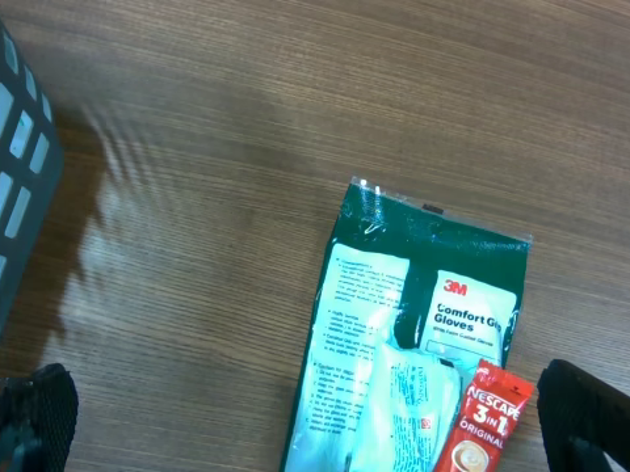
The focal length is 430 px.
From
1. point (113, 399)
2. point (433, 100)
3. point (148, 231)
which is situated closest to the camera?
point (113, 399)

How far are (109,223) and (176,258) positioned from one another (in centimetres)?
4.9

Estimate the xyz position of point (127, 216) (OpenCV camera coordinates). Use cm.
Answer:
(-12.2, -1.2, 27.7)

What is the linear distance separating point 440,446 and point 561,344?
136mm

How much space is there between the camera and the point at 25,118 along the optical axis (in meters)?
0.207

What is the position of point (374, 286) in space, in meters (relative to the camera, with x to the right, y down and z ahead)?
(0.039, 0.033, 0.276)

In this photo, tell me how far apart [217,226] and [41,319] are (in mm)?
119

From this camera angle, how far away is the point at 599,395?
7.9 cm

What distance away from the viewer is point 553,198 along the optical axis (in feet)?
1.064

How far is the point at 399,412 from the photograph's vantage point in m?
0.230

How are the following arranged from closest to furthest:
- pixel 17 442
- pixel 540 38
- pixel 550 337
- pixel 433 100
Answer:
pixel 17 442 → pixel 550 337 → pixel 433 100 → pixel 540 38

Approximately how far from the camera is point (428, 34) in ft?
1.115

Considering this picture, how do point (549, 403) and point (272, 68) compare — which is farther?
point (272, 68)

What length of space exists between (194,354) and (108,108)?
177mm

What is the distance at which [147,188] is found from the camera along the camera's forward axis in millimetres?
283

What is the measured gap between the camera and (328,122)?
311mm

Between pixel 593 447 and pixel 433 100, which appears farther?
pixel 433 100

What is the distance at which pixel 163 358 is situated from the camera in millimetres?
262

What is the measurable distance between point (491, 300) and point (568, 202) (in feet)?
0.369

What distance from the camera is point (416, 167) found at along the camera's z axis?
1.028ft

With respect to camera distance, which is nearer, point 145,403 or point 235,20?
point 145,403

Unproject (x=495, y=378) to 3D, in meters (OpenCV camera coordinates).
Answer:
(0.100, 0.079, 0.235)

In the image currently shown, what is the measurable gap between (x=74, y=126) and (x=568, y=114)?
0.374 m
